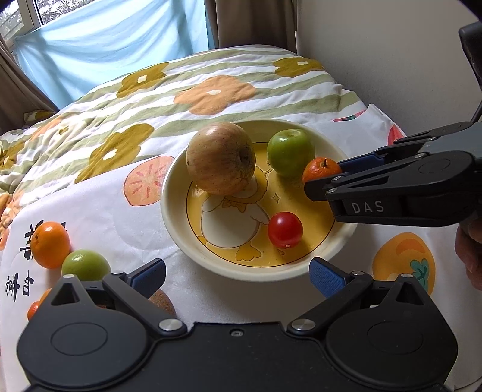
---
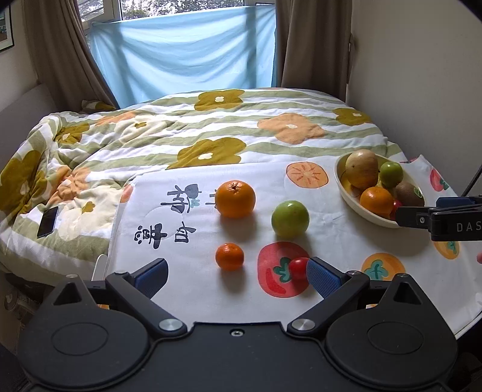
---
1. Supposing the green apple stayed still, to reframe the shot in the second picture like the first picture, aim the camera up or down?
down
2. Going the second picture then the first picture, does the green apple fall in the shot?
no
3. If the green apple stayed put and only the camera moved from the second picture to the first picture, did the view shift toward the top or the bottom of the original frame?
the bottom
